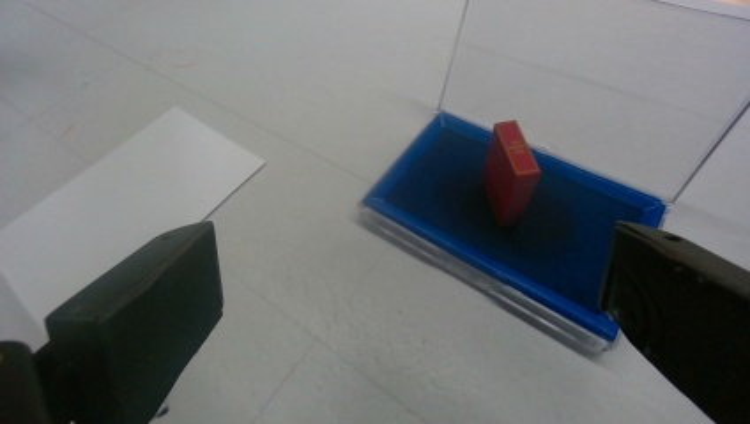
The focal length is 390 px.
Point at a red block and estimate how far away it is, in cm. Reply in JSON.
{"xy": [512, 168], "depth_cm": 16.5}
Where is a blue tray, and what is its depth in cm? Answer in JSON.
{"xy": [540, 258], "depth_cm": 18.4}
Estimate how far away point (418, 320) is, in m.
0.189
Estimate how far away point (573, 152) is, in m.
0.237
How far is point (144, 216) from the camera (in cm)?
23.9
